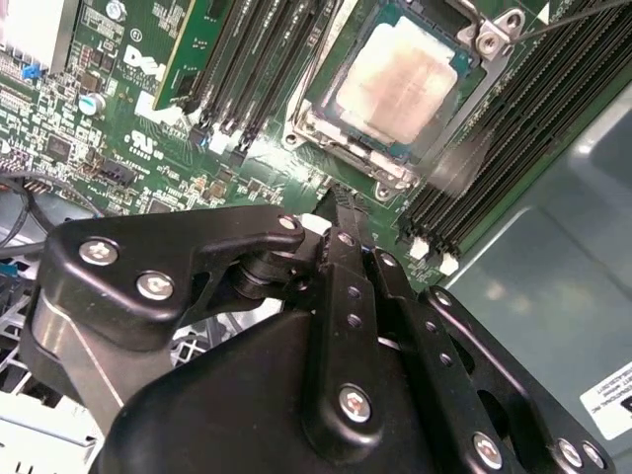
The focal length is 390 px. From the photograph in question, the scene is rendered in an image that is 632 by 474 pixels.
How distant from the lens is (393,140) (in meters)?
0.186

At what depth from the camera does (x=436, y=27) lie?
6.47 inches

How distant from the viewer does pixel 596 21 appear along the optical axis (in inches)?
6.38

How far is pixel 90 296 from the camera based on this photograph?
0.208 ft

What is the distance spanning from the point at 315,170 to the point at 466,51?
87 millimetres

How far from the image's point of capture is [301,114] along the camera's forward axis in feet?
0.606

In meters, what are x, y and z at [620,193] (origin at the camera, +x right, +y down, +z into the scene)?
(0.126, -0.017, 0.159)

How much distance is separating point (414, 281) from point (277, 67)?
5.66 inches

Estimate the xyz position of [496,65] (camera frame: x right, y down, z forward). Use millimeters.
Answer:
(81, -75, 172)

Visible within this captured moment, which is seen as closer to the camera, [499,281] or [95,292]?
[95,292]

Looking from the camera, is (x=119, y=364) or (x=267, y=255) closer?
(x=119, y=364)

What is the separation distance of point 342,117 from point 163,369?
14.4 centimetres

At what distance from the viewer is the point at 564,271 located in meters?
0.164

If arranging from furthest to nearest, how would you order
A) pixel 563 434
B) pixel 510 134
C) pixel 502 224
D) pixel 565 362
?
pixel 502 224 → pixel 510 134 → pixel 565 362 → pixel 563 434

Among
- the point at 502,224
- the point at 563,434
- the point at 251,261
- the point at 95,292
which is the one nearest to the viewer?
the point at 95,292

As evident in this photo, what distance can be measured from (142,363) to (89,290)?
1.5 centimetres

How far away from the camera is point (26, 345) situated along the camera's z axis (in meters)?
0.075

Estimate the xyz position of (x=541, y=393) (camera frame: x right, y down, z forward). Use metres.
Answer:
(0.056, 0.039, 0.095)

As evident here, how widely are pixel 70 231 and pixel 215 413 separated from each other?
4.2 centimetres

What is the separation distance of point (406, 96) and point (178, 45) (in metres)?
0.097

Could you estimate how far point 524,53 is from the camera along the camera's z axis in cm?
17.0

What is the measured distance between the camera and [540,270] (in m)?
0.176

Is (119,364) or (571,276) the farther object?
(571,276)
